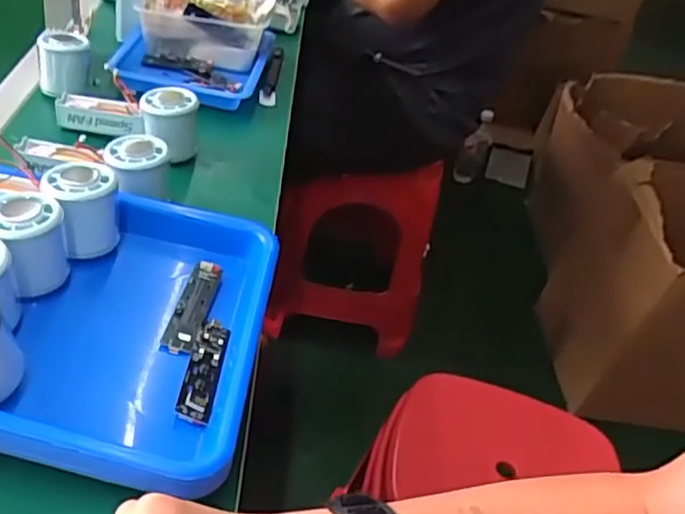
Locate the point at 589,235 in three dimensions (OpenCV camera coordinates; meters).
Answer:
(0.539, -0.038, 1.715)

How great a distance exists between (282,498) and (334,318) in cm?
44.2

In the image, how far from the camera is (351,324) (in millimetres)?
1548

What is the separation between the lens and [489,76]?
48.68 inches

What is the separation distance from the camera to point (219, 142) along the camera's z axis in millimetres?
729

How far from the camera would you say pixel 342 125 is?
1.263 meters

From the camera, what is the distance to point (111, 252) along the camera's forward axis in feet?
1.708

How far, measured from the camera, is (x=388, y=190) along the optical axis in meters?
1.359

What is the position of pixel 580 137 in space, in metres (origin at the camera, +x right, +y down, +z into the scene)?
(0.534, -0.271, 1.784)

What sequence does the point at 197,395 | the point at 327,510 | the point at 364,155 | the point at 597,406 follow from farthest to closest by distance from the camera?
the point at 597,406 > the point at 364,155 > the point at 197,395 > the point at 327,510

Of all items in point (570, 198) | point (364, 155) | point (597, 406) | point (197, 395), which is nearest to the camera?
point (197, 395)

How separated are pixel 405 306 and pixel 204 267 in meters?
1.023

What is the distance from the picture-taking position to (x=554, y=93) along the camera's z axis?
2.251m

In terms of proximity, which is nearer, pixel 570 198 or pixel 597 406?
pixel 597 406

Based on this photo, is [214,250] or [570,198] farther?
[570,198]

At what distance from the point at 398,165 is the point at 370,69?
0.629ft

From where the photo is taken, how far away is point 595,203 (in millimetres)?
1753

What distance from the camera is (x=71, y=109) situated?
672 millimetres

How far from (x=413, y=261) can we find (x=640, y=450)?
61.1cm

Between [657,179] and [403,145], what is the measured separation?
0.523 metres

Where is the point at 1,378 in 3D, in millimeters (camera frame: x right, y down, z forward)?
(-206, 74, 369)

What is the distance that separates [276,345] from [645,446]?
0.793 meters
